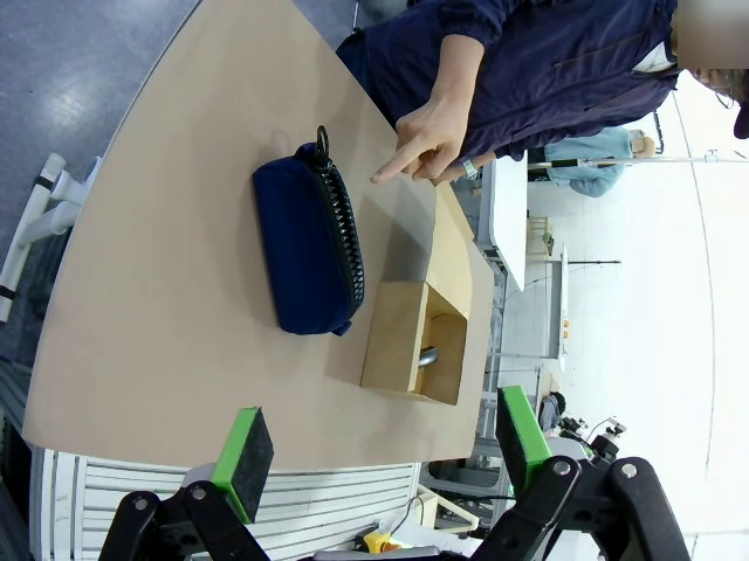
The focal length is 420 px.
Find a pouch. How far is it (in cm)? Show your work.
Pixel: (307, 246)
Endpoints: (293, 155), (327, 332)
Span in the image = √((327 − 293)² + (332 − 155)²) = 180 px
Physical span ≈ 20.4 cm
Distance from the camera = focal length × physical span ÷ span in the image = 420 × 20.4 ÷ 180 = 47.6 cm
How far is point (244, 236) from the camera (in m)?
0.456
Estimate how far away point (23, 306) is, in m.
0.890
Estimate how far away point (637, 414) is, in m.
3.498
